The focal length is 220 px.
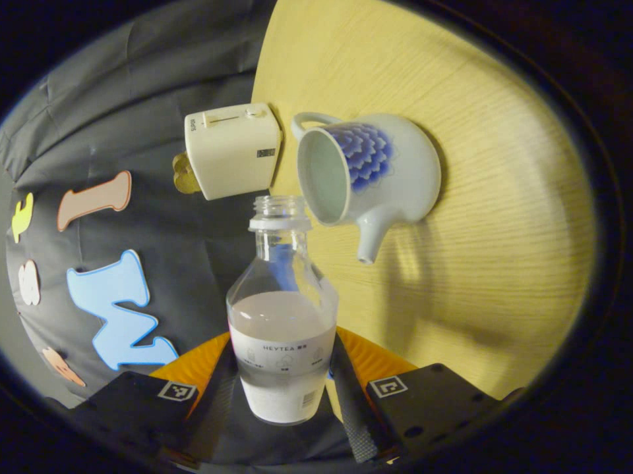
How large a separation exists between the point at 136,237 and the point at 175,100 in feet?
1.37

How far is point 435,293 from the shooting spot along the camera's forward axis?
14.7cm

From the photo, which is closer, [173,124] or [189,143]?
[189,143]

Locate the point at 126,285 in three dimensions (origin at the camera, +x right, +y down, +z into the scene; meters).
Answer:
(-0.474, 0.141, 0.357)

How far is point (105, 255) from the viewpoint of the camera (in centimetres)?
34.6

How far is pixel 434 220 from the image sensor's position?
0.453 feet

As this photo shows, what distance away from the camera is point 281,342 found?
0.09 meters

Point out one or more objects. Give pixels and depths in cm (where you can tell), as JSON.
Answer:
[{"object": "table", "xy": [500, 263]}, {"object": "open teapot", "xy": [376, 171]}, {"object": "bottle", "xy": [281, 330], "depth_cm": 9.0}]

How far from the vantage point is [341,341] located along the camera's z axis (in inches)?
4.64

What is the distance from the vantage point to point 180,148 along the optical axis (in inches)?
18.77

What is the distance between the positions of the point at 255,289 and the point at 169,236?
465 mm

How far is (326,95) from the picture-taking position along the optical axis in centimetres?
17.9

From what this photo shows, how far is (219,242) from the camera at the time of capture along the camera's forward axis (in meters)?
0.47

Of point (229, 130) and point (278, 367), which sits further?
point (229, 130)

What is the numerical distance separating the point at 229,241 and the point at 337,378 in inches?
17.98

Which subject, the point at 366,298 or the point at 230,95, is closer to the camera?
the point at 366,298

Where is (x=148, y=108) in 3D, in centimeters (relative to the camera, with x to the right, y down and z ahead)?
(-39.1, -37.9, 30.0)

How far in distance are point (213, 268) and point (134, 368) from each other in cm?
45.1
